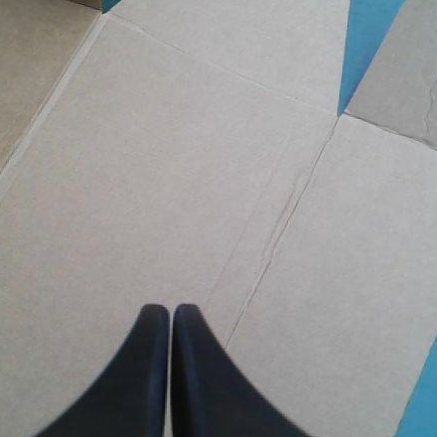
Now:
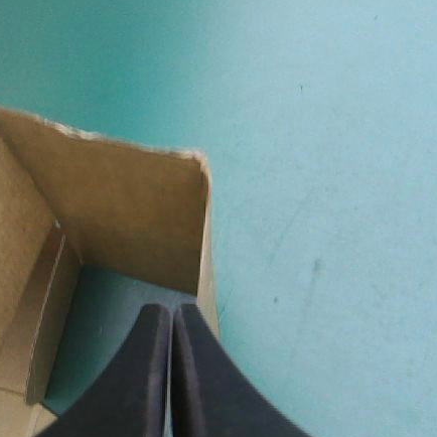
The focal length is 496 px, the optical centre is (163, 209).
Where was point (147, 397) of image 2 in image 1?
on the gripper
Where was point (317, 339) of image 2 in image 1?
[395, 185]
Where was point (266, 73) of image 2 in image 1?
out of view
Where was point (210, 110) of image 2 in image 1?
out of view
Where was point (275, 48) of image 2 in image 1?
out of view
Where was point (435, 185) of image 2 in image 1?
out of view
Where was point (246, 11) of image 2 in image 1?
out of view
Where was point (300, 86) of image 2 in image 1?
out of view
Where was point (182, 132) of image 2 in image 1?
out of view
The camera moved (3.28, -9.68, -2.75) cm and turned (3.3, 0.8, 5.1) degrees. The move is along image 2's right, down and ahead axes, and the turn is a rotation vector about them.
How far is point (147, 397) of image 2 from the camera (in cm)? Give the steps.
Same point in image 1: it moves with the camera, so can't triangulate
Depth ~ 7.9 cm
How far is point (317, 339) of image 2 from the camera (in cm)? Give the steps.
Same point in image 1: (395, 185)
Lens distortion: small
Without the rotation = (395, 185) rotated by (-3.3, -0.8, -5.1) degrees = (384, 194)
Shift in y = 194 - 339 = -145 px
Pixels from centre = 194 - 209 = -15 px
Depth = (focal length * move down - pixels from centre * move ahead) / shift = (496 * (-9.68) - (-15) * (-2.75)) / (-145) = (-4801.28 - 41.25) / (-145) = -4842.53 / (-145) = 33.4 cm
